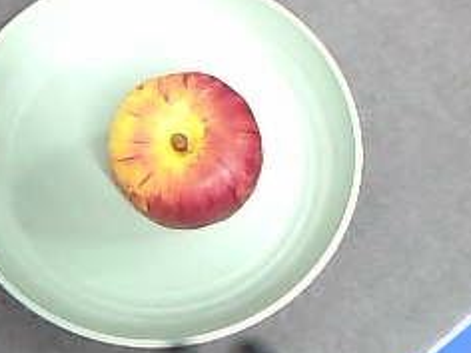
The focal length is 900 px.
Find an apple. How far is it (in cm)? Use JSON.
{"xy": [186, 156], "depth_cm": 38.8}
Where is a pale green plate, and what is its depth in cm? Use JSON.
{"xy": [48, 224], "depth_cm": 44.3}
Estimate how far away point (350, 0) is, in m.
0.499
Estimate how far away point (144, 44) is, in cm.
47.7
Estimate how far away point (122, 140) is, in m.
0.394
